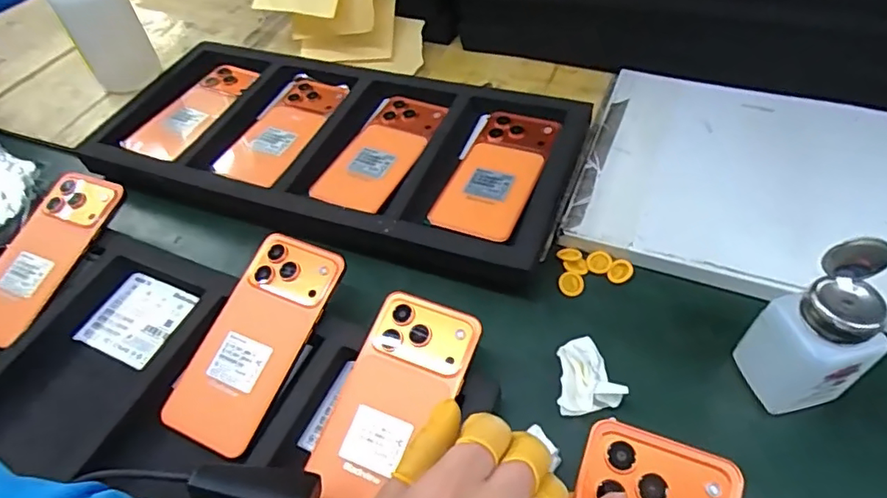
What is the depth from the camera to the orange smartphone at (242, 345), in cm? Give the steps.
Edge pixels: (308, 243), (195, 442)
True size parallel to the image plane ≈ 17.1 cm
Size in the image = √((308 − 195)² + (442 − 243)²) = 229 px
Focal length ≈ 550 px
Distance = focal length × true size ÷ size in the image = 550 × 17.1 ÷ 229 = 41.1 cm
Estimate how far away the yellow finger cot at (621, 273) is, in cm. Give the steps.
Edge pixels: (606, 273), (634, 273)
True size parallel to the image plane ≈ 2.3 cm
Size in the image = 634 − 606 = 28 px
Distance = focal length × true size ÷ size in the image = 550 × 2.3 ÷ 28 = 45.2 cm
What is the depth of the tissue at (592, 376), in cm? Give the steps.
Edge pixels: (588, 336), (588, 414)
True size parallel to the image plane ≈ 5.6 cm
Size in the image = 414 − 336 = 78 px
Distance = focal length × true size ÷ size in the image = 550 × 5.6 ÷ 78 = 39.5 cm
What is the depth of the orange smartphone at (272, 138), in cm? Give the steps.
Edge pixels: (328, 84), (236, 180)
True size parallel to the image plane ≈ 14.1 cm
Size in the image = √((328 − 236)² + (180 − 84)²) = 133 px
Distance = focal length × true size ÷ size in the image = 550 × 14.1 ÷ 133 = 58.3 cm
